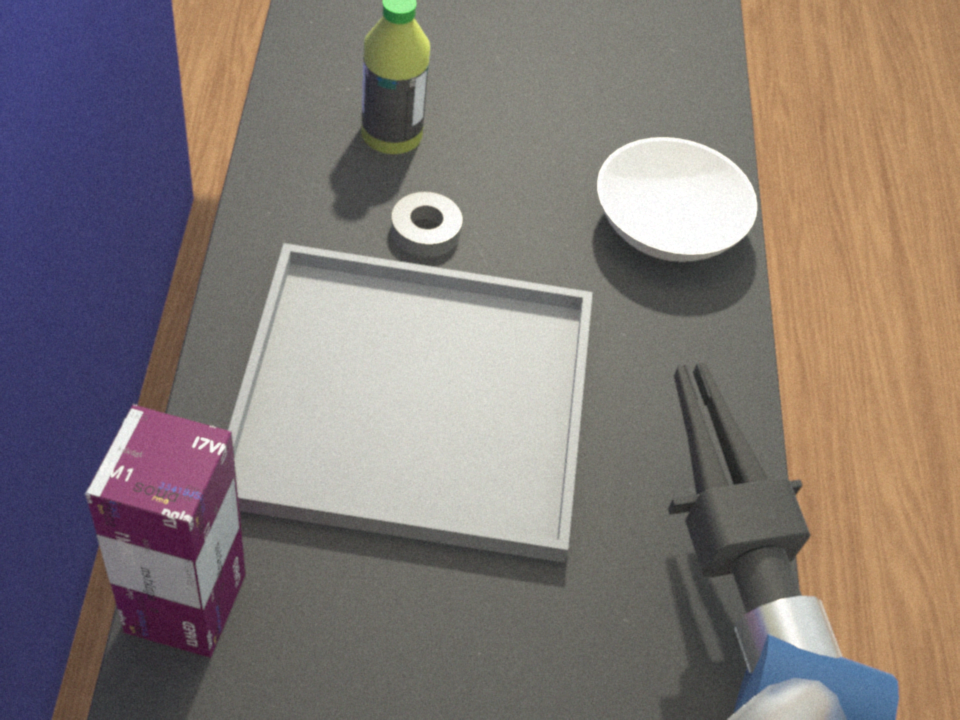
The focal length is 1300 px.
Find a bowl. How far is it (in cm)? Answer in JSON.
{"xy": [676, 199], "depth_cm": 128.3}
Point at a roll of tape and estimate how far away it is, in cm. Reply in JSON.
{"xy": [421, 237], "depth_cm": 119.9}
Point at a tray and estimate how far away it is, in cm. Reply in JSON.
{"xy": [414, 403], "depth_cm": 110.5}
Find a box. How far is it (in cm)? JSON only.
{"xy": [170, 528], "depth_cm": 80.8}
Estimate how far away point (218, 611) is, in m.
0.936
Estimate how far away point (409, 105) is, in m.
1.244
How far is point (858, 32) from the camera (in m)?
2.744
